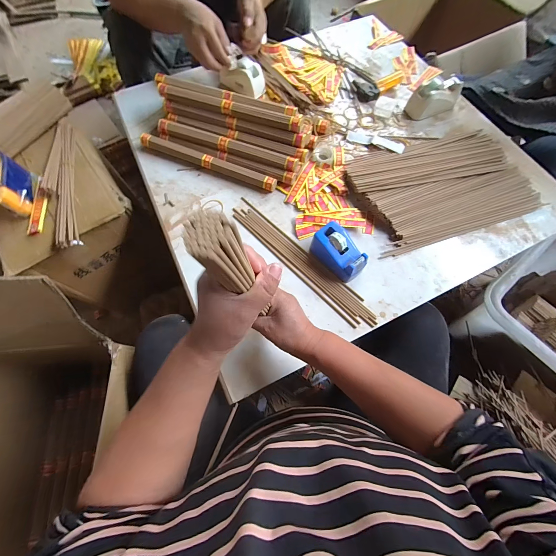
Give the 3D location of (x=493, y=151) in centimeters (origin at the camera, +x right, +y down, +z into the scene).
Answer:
(44.8, -26.3, 53.8)

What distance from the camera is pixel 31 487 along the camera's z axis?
0.651 metres

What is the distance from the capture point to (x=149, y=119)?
620 millimetres

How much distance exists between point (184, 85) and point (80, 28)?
5.626 feet

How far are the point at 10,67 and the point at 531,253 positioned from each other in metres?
2.035

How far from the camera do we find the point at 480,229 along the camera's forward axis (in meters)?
0.509

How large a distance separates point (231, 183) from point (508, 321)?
2.191ft

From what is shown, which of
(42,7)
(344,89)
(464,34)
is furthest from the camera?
(42,7)

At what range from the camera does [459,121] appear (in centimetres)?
61.6

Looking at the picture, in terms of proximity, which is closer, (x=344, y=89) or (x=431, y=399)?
(x=431, y=399)

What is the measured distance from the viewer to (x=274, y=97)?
2.085 feet

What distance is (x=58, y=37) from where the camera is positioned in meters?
1.470

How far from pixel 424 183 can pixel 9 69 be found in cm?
172.9

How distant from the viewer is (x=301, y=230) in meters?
0.505

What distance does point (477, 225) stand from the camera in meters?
0.512

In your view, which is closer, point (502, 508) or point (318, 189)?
point (502, 508)

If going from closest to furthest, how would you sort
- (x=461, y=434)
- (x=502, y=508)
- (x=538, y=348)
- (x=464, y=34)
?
(x=502, y=508)
(x=461, y=434)
(x=538, y=348)
(x=464, y=34)

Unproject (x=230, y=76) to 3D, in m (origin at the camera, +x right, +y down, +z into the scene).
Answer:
(-0.116, -0.493, 0.635)

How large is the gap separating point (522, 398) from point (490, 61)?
3.075ft

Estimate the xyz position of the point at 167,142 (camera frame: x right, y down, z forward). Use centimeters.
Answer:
(-24.2, -29.6, 56.9)

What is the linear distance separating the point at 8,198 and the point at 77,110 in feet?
2.984

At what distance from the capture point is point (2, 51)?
1.121m
